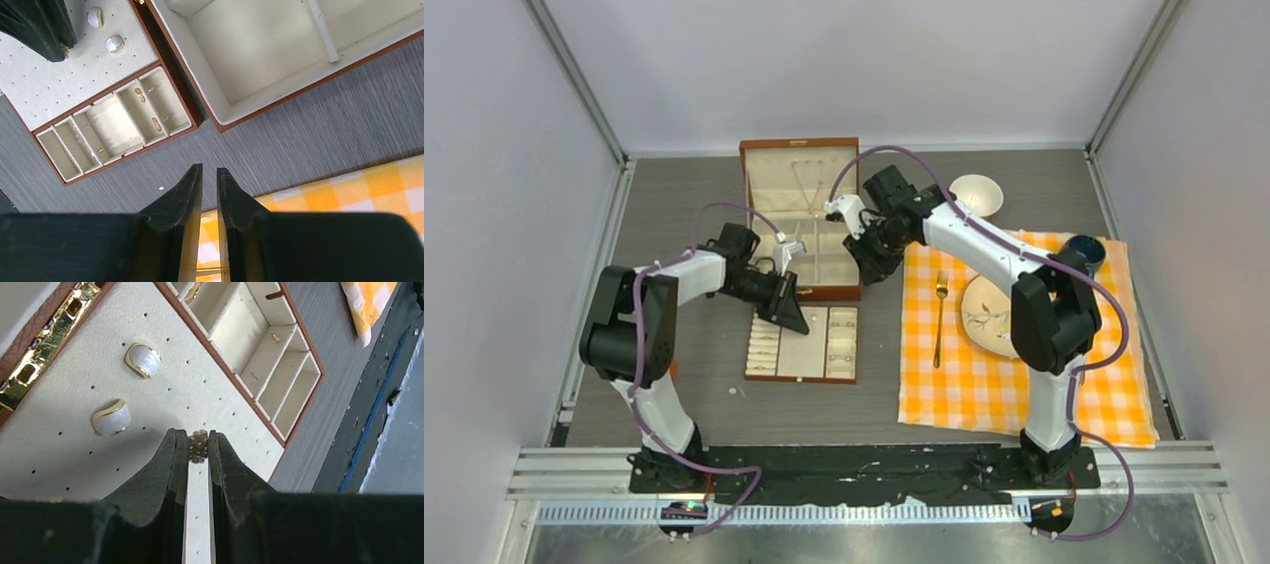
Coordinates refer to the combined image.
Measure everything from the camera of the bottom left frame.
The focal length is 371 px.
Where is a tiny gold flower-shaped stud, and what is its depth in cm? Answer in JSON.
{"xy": [200, 445], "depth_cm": 14.9}
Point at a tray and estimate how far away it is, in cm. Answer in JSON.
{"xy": [64, 448], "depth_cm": 12.3}
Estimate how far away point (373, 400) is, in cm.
39.8
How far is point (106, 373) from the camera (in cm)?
12.9
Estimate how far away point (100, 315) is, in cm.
12.3
